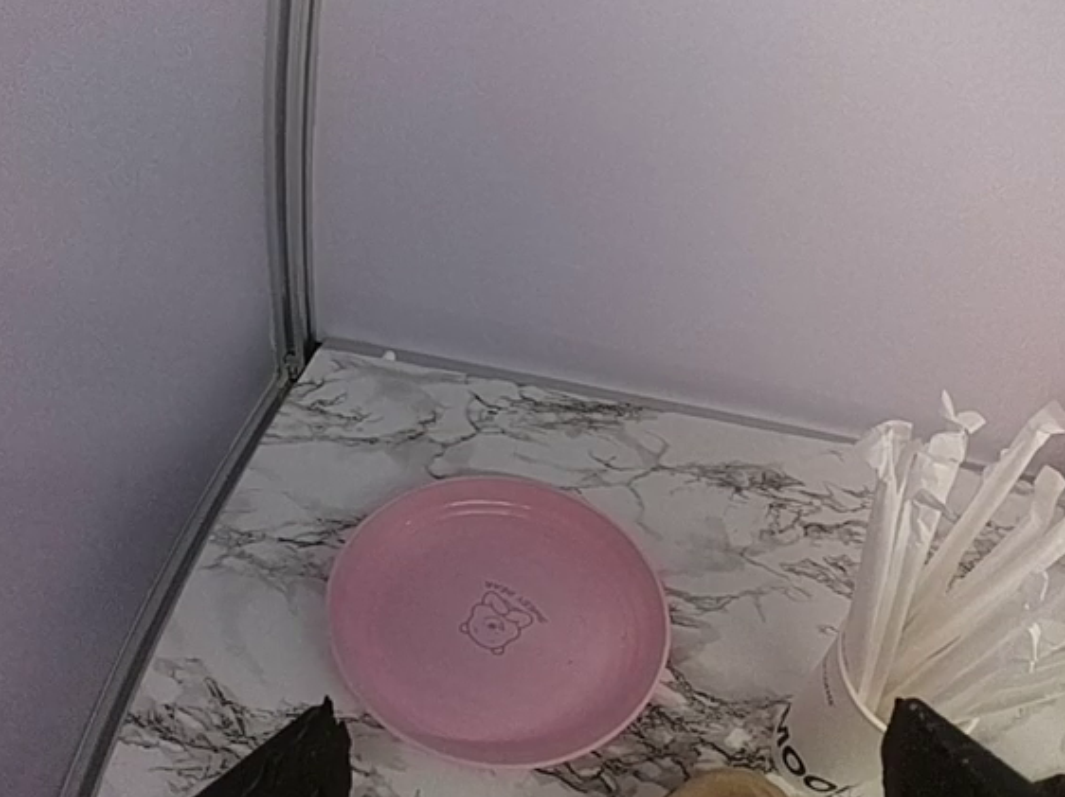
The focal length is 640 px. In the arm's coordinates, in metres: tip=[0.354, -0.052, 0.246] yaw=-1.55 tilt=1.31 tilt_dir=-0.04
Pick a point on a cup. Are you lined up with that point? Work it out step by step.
Cup: at (827, 735)
Spot straight below the gripper: below the picture
Offset right in the picture ≈ 0.148 m
Offset up in the picture ≈ 0.075 m
Picture right, in the arm's axes = (cos(yaw), sin(yaw)) = (cos(-1.55), sin(-1.55)) = (0.021, -1.000)
Picture up, in the arm's axes = (-sin(yaw), cos(yaw)) = (1.000, 0.021)
Move = offset right * picture right + offset up * picture up = 0.148 * (0.021, -1.000) + 0.075 * (1.000, 0.021) = (0.078, -0.146) m
New position = tip + move = (0.354, -0.052) + (0.078, -0.146) = (0.432, -0.198) m
Length of the move = sqrt(0.078^2 + (-0.146)^2) = 0.166 m
Lined up (within 0.02 m)? 0.166 >= 0.02, so no
